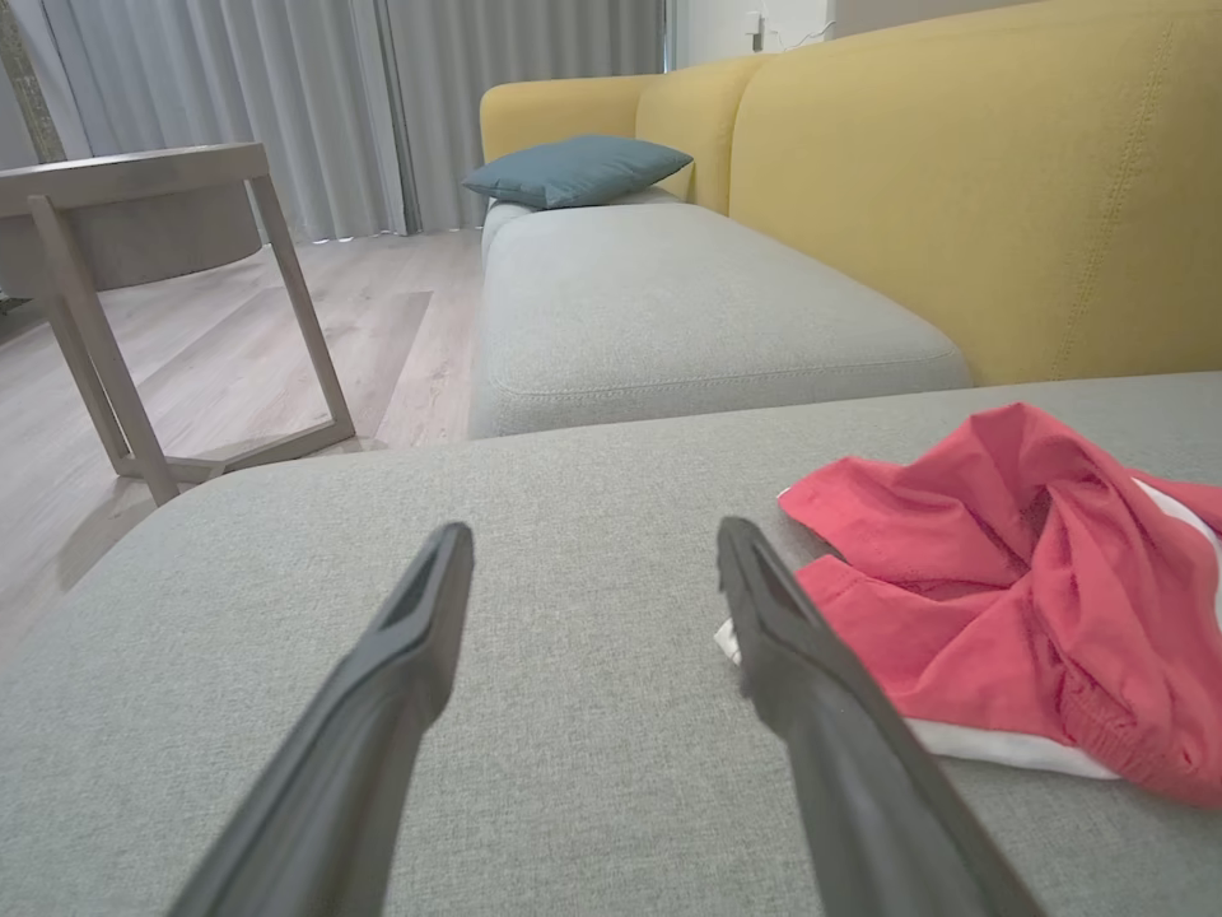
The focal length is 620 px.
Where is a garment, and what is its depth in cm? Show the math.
Position in the image: (1086, 619)
Edges: (1008, 763), (1131, 470)
Size in pixels = √((1131 - 1008)² + (763 - 470)²) = 318 px
Real size ≈ 11.7 cm
Distance from the camera = focal length · real size / size in pixels = 620 · 11.7 / 318 = 22.8 cm
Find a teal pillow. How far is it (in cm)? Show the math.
Position in the image: (583, 170)
Edges: (483, 193), (677, 150)
Size in pixels = √((677 - 483)² + (193 - 150)²) = 199 px
Real size ≈ 55.1 cm
Distance from the camera = focal length · real size / size in pixels = 620 · 55.1 / 199 = 171.7 cm
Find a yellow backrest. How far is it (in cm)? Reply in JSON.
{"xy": [1069, 163], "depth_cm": 57.8}
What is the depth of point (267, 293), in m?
2.47
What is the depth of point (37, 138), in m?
2.50
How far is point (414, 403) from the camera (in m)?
1.46
